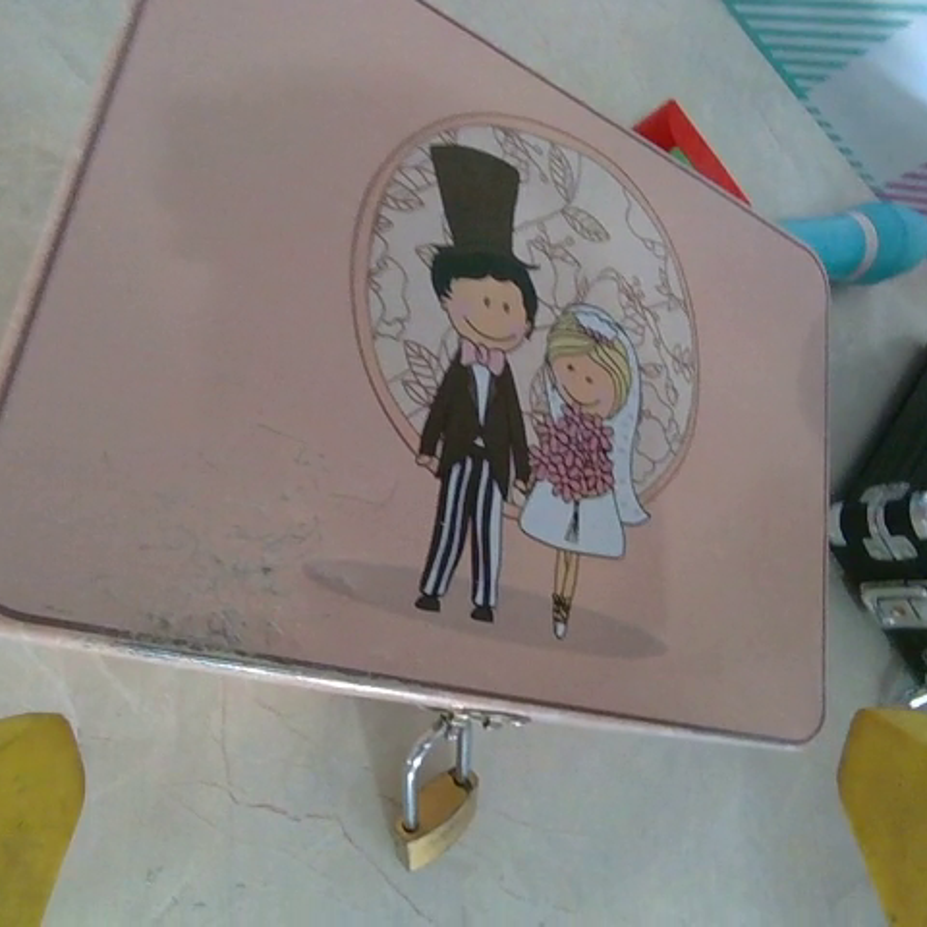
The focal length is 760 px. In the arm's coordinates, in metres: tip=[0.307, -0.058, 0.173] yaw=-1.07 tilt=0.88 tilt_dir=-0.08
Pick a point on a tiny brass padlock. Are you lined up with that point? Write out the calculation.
Tiny brass padlock: at (435, 814)
Spot straight below the gripper: (159, 698)
Error right in the picture ~ 0.078 m
Error up in the picture ~ -0.035 m
Picture right, in the arm's axes = (cos(yaw), sin(yaw)) = (cos(-1.07), sin(-1.07)) = (0.480, -0.877)
Picture up, in the arm's axes = (-sin(yaw), cos(yaw)) = (0.877, 0.480)
Move = error right * picture right + error up * picture up = 0.078 * (0.480, -0.877) + (-0.035) * (0.877, 0.480) = (0.007, -0.085) m
Target = tip + move = (0.307, -0.058) + (0.007, -0.085) = (0.314, -0.143) m
Distance to move = sqrt(0.007**2 + (-0.085)**2) = 0.085 m
Lined up (within 0.02 m)? 0.085 >= 0.02, so no
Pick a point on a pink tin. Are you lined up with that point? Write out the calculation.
Pink tin: at (232, 425)
Spot straight below the gripper: (159, 698)
Error right in the picture ~ -0.010 m, after correcting for the viewing angle (in raw pixels, the point is right of the landing spot)
Error up in the picture ~ 0.058 m
Picture right, in the arm's axes = (cos(yaw), sin(yaw)) = (cos(-1.07), sin(-1.07)) = (0.480, -0.877)
Picture up, in the arm's axes = (-sin(yaw), cos(yaw)) = (0.877, 0.480)
Move = error right * picture right + error up * picture up = -0.010 * (0.480, -0.877) + 0.058 * (0.877, 0.480) = (0.046, 0.037) m
Target = tip + move = (0.307, -0.058) + (0.046, 0.037) = (0.353, -0.021) m
Distance to move = sqrt(0.046**2 + 0.037**2) = 0.059 m
Lined up (within 0.02 m)? 0.059 >= 0.02, so no
